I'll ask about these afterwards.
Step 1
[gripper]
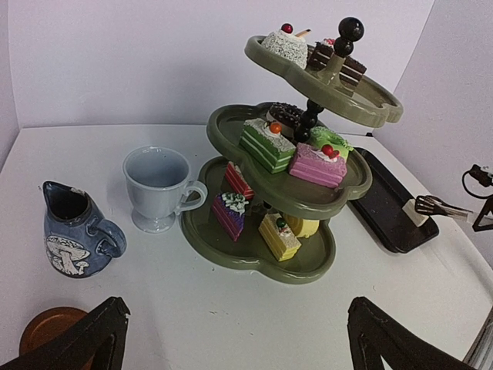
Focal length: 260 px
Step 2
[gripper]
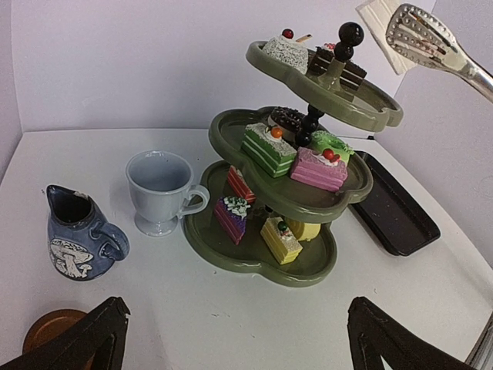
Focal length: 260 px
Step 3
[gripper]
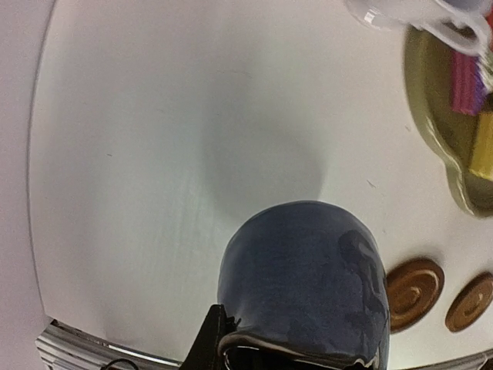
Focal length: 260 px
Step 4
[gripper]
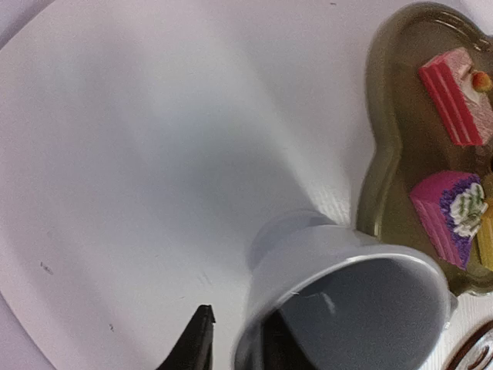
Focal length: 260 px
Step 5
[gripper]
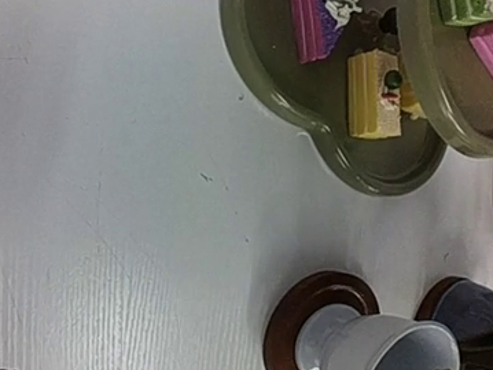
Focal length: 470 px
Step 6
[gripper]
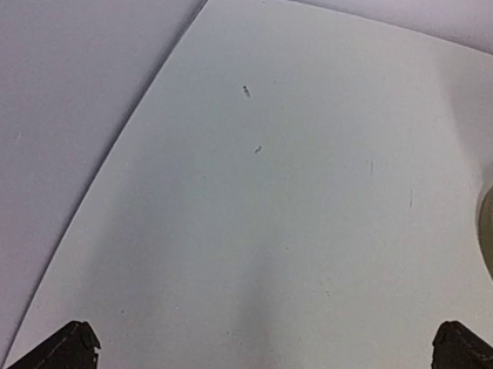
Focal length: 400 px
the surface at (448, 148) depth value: 13.7 inches
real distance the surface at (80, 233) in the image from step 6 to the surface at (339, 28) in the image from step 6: 14.6 inches
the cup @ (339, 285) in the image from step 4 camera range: 5.8 inches
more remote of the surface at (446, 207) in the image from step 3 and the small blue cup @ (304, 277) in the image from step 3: The surface at (446, 207) in the image from step 3
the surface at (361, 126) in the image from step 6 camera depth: 14.0 inches
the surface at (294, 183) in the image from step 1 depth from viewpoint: 11.9 inches
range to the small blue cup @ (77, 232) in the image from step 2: 9.4 inches
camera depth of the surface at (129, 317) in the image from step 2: 10.0 inches
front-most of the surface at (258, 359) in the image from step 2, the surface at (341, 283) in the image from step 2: The surface at (258, 359) in the image from step 2
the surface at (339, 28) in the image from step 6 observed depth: 17.8 inches
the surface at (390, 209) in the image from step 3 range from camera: 8.6 inches
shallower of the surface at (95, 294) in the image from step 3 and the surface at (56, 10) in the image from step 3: The surface at (56, 10) in the image from step 3
